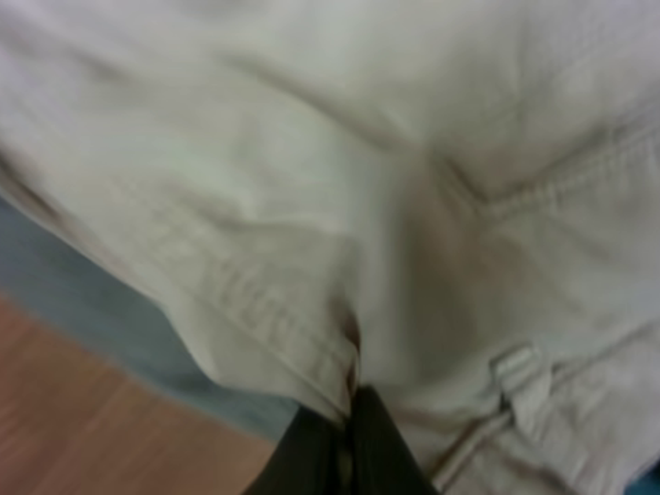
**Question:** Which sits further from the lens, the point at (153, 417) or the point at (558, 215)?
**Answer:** I think the point at (153, 417).

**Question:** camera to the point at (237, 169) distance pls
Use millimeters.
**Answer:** Estimated at 140 millimetres.

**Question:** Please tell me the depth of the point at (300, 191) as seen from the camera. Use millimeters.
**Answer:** 136 millimetres from the camera.

